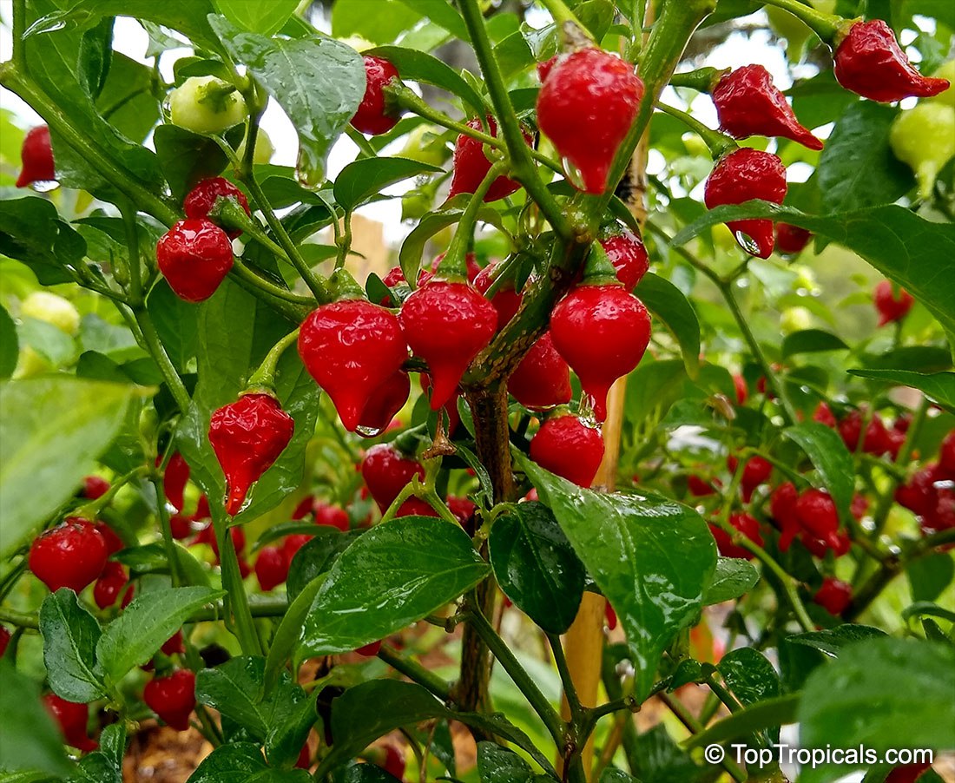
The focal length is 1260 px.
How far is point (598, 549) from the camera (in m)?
0.199
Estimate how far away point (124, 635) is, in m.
0.245
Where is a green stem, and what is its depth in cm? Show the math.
Position in the image: (517, 674)
Opposite edges: (470, 598), (562, 746)
Size in pixels = sqrt((562 - 470)**2 + (746 - 598)**2) = 174 px
Real size ~ 3.6 cm
Distance = focal length * real size / size in pixels = 1260 * 3.6 / 174 = 26.1 cm
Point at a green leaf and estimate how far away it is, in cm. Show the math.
Position in the image: (636, 560)
Opposite edges: (523, 457), (684, 627)
Size in pixels = sqrt((684 - 523)**2 + (627 - 457)**2) = 234 px
Real size ~ 3.7 cm
Distance = focal length * real size / size in pixels = 1260 * 3.7 / 234 = 19.9 cm
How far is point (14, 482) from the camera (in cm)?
15.6
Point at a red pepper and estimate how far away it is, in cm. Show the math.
Position in the image: (248, 442)
Opposite edges: (227, 512), (264, 394)
Size in pixels = sqrt((264 - 227)**2 + (512 - 394)**2) = 124 px
Real size ~ 2.3 cm
Distance = focal length * real size / size in pixels = 1260 * 2.3 / 124 = 23.4 cm
